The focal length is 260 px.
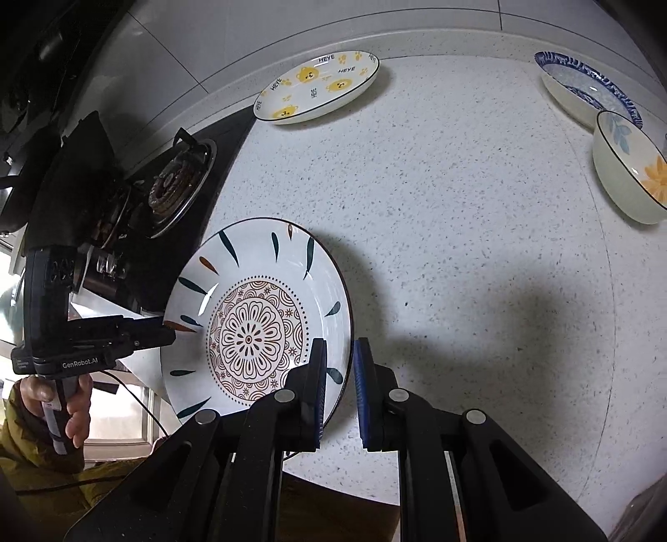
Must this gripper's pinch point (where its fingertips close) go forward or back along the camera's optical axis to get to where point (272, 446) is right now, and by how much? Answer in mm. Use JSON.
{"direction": "back", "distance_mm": 74}

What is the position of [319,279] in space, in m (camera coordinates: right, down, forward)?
(-0.010, -0.001, 0.171)

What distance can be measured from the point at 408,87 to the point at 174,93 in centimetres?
54.1

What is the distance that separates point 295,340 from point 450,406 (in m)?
0.117

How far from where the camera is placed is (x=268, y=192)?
267 mm

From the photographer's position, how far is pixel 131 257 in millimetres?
363

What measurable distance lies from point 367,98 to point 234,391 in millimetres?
365

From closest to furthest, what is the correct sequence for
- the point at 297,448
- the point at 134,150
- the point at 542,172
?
the point at 297,448, the point at 542,172, the point at 134,150

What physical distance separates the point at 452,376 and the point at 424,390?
0.069 feet

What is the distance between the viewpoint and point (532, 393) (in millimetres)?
121

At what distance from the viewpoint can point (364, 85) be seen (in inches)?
9.82

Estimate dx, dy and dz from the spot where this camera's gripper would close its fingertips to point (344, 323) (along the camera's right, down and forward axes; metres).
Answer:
(0.004, -0.012, 0.020)

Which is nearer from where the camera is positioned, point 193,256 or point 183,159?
point 193,256

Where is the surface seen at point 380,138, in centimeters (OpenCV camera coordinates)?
(4.7, -15.0, 23.6)

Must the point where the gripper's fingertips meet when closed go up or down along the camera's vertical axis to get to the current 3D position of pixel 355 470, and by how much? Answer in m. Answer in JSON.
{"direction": "down", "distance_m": 0.097}

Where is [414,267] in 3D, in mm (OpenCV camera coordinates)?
(57, -10, 180)

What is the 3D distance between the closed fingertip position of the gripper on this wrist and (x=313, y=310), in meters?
0.051

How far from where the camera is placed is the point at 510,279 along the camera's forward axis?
151mm

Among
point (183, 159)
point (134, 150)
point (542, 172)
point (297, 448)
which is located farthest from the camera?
point (134, 150)

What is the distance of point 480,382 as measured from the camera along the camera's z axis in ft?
0.453

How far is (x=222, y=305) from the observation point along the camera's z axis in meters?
0.227

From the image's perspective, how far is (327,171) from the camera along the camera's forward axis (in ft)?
0.806

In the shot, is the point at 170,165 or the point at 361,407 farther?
the point at 170,165

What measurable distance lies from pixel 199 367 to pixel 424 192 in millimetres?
258

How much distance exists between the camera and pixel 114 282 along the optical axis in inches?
14.63

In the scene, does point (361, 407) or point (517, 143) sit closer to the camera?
point (361, 407)

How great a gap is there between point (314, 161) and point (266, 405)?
0.252 metres
